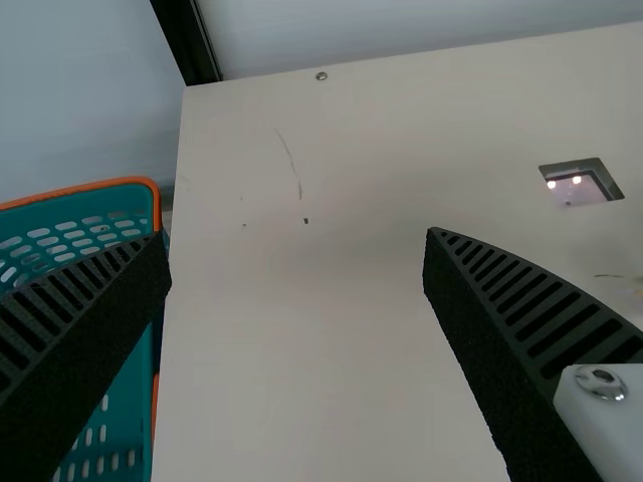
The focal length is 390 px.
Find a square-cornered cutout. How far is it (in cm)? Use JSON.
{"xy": [577, 183], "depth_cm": 36.9}
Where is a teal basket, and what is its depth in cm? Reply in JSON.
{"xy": [50, 233], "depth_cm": 49.5}
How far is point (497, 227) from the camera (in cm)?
34.8
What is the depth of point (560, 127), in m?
0.40
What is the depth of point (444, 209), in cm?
36.1
